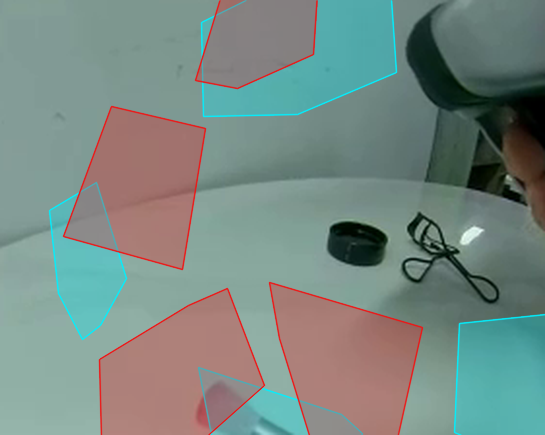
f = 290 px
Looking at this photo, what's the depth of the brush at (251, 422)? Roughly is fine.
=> 4 in
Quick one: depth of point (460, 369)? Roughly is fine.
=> 5 in
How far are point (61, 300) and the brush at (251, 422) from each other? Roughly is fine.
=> 6 in
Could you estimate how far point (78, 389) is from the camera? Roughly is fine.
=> 4 in
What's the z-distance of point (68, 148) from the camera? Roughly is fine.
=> 11 in
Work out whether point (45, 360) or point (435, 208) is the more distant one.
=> point (435, 208)
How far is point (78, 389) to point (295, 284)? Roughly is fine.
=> 6 in
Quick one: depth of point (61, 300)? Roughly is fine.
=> 6 in
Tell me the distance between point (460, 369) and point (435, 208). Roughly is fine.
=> 11 in
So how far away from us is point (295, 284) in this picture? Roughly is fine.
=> 8 in
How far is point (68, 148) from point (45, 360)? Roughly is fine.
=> 10 in
